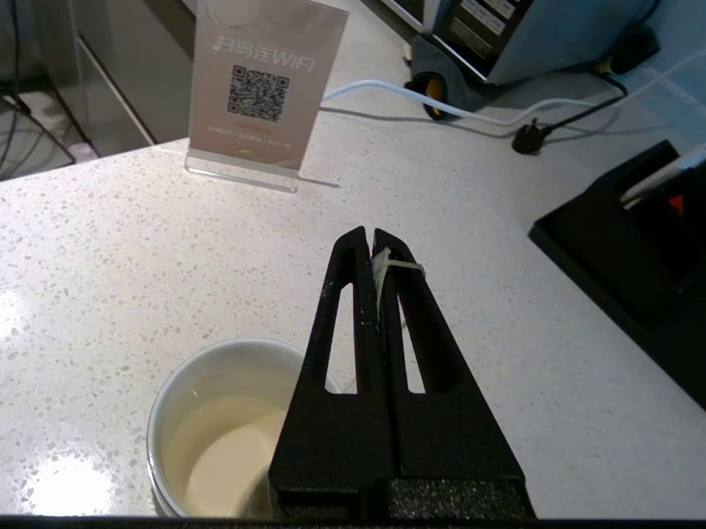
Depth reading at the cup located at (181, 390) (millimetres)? 209
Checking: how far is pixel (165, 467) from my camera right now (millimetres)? 197
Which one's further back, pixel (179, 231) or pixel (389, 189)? pixel (389, 189)
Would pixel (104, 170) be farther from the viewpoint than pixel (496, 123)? No
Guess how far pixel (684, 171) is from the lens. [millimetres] 502
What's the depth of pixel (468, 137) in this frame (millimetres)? 562
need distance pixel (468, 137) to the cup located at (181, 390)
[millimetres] 459
